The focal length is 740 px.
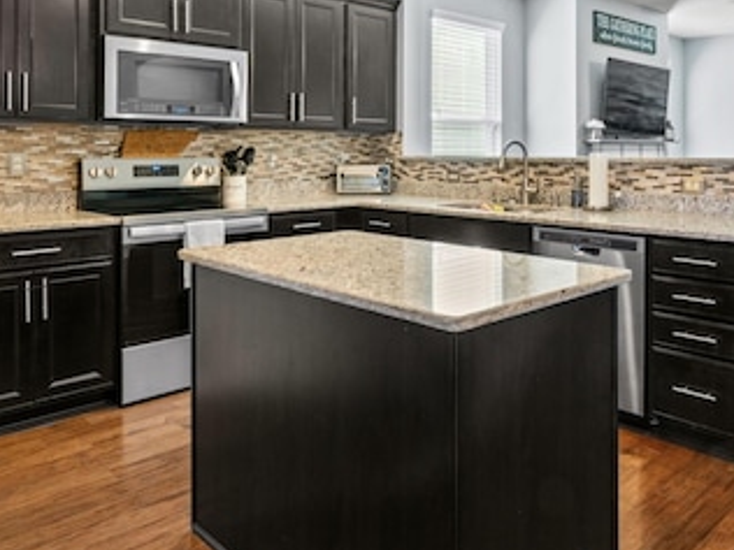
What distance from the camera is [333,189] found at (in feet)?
17.4

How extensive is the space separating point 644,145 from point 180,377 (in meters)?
5.55

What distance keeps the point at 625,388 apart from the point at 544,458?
160 centimetres

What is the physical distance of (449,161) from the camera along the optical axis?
482 cm

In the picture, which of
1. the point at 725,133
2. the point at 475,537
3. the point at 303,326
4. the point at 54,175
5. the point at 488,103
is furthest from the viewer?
the point at 725,133

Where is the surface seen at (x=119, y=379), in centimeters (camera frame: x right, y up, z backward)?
(-111, -47, -378)

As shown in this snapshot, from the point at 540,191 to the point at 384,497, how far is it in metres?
2.82

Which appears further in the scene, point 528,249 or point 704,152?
point 704,152

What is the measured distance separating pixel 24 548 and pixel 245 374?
37.1 inches

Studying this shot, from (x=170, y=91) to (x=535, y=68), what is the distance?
3830 millimetres

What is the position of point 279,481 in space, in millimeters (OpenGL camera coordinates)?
(-211, -535, -2091)

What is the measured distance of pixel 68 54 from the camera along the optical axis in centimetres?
371

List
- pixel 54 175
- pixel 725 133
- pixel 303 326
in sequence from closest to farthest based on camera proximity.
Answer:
1. pixel 303 326
2. pixel 54 175
3. pixel 725 133

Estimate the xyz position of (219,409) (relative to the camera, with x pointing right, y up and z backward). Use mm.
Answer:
(-413, -385, -2344)

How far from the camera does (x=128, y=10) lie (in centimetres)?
381

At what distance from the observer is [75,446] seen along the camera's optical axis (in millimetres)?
3362

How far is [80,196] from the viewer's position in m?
4.17

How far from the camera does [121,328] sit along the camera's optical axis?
12.3 ft

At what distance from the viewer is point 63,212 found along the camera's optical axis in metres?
4.01

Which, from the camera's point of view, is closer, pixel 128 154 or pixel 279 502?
pixel 279 502

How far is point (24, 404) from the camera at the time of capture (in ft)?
11.6

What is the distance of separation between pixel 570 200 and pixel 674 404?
144cm

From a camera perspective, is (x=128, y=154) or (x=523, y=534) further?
(x=128, y=154)
